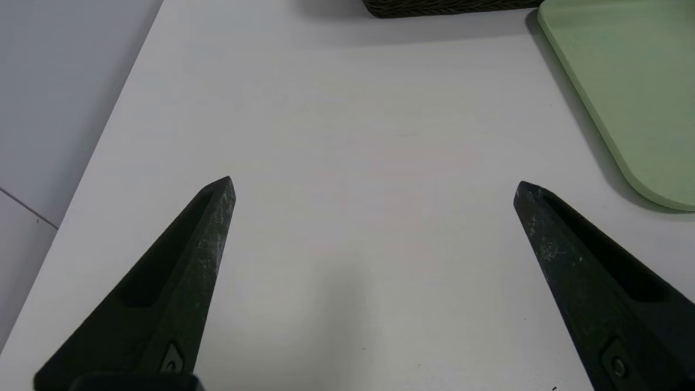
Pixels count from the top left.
measured depth of pixel x=17, y=262 = 10.4 inches
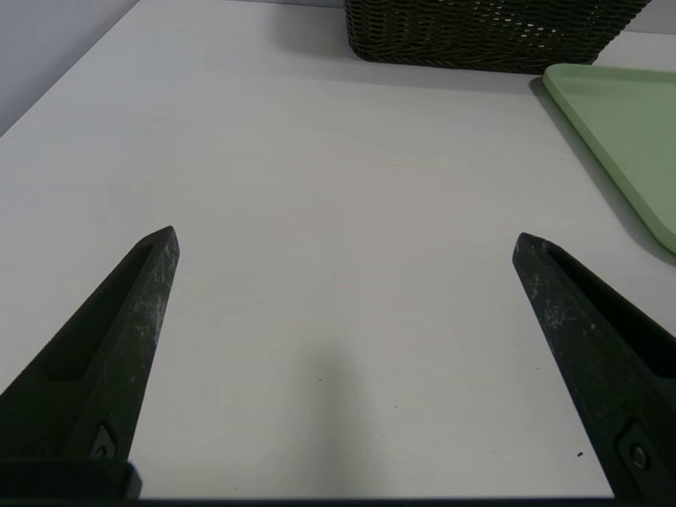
measured depth of pixel x=148, y=467 = 6.4 inches
